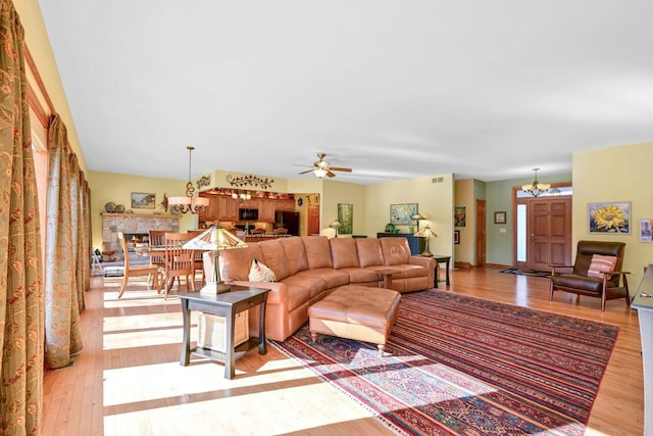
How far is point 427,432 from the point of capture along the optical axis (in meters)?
1.93

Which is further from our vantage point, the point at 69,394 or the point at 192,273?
the point at 192,273

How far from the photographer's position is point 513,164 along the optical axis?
7.37m

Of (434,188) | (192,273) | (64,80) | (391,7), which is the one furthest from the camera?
(434,188)

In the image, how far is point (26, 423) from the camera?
4.79 feet

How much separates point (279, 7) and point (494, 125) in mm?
3635

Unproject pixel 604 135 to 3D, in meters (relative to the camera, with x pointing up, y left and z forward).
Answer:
(1.27, -4.28, 4.98)

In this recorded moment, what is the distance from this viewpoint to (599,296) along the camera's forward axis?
4.80m

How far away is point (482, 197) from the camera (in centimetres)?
988

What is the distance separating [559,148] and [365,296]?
4.87m

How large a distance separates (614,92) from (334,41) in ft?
10.3

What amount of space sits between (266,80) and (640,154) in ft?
20.4

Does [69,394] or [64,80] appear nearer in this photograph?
[69,394]

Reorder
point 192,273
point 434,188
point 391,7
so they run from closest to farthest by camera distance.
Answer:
1. point 391,7
2. point 192,273
3. point 434,188

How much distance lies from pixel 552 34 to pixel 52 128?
4250mm

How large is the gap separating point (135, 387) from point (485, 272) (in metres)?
8.34

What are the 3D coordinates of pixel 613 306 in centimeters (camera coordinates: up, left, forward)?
(-137, -444, 499)

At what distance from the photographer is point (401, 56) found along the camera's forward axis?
9.28 feet

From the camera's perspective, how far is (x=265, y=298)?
3129mm

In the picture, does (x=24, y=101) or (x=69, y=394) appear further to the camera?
(x=69, y=394)

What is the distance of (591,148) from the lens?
19.0 ft

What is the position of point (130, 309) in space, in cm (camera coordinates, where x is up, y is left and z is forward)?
(-128, 275, 452)

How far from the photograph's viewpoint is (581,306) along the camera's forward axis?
195 inches
